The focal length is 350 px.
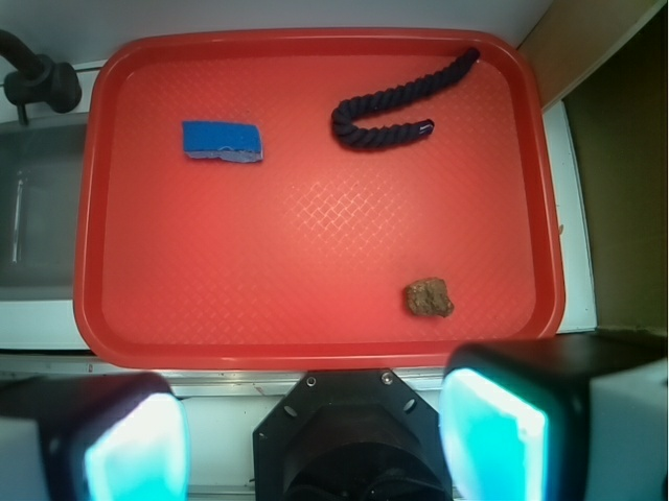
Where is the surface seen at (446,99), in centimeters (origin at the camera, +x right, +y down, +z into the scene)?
(12.0, -14.5, 31.3)

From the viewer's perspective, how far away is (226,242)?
292mm

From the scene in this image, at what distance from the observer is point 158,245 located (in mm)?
290

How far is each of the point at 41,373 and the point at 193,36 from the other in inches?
13.02

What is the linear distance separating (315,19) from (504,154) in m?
0.21

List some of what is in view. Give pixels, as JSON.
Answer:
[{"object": "rope", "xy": [392, 104]}]

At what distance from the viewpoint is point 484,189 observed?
0.996 ft

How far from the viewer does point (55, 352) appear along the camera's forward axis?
28.4 centimetres

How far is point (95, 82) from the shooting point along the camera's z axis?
29.4cm

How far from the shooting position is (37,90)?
27.5 cm

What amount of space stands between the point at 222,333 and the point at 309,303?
77 mm

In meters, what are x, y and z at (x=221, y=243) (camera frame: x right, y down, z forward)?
(-0.082, -0.010, 0.291)

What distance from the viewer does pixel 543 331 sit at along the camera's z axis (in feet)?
0.91

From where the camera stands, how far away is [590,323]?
0.989 ft

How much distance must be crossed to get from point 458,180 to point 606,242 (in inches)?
5.66
